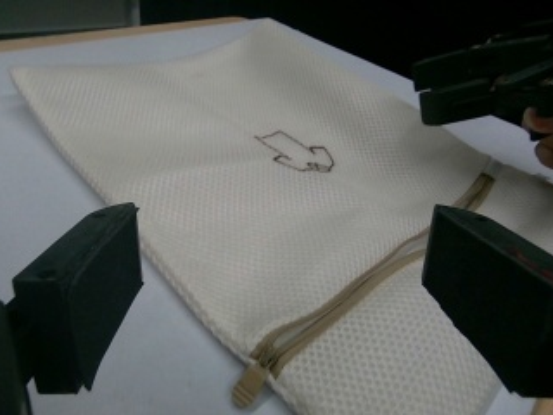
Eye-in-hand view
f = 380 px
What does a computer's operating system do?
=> It manages the computer's hardware and lets other programs run on it.
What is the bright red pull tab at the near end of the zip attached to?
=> The pull tab is tan rather than red, and it's attached to the zip on a white fabric bag.
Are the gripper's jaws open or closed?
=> The gripper is open, with a wide gap between its two jaws.
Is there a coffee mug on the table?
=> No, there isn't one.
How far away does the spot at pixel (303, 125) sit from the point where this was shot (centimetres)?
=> approximately 35.0 centimetres
